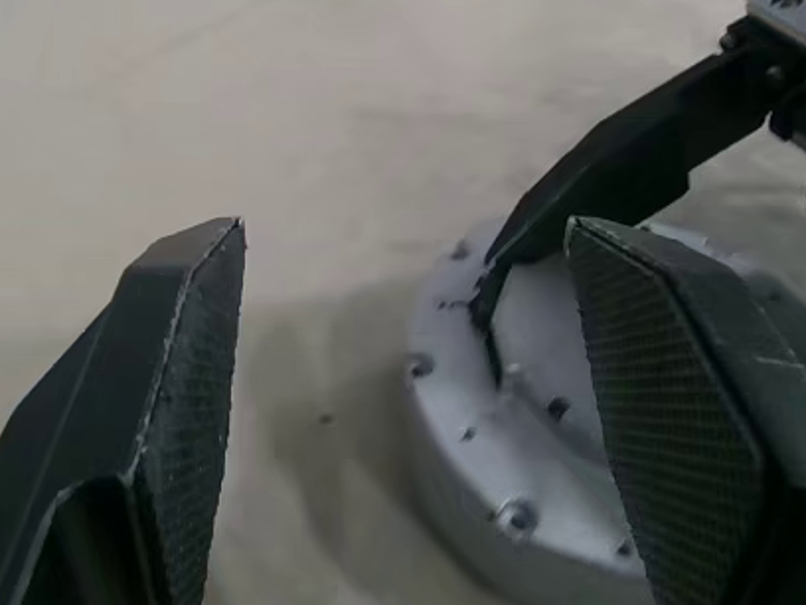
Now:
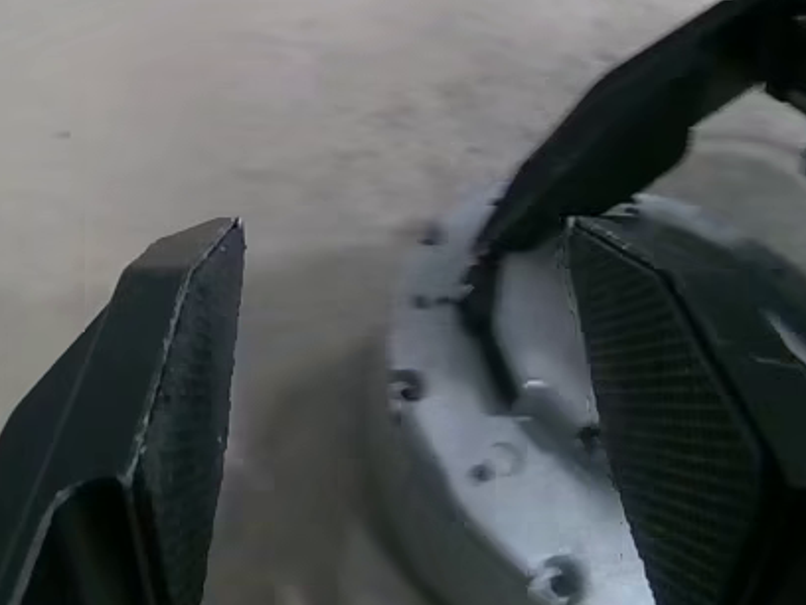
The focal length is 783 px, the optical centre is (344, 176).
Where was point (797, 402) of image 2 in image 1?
on the gripper
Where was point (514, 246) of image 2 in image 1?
moved
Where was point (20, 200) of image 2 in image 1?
hidden
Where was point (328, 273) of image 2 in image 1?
hidden
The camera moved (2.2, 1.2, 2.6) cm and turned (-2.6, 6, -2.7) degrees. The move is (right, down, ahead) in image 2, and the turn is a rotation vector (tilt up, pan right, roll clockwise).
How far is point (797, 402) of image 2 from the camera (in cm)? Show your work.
In image 1: it moves with the camera, so can't triangulate
Estimated depth ≈ 6.3 cm
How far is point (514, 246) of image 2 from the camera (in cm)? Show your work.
In image 1: it moved, so can't triangulate
Estimated depth ≈ 14.6 cm
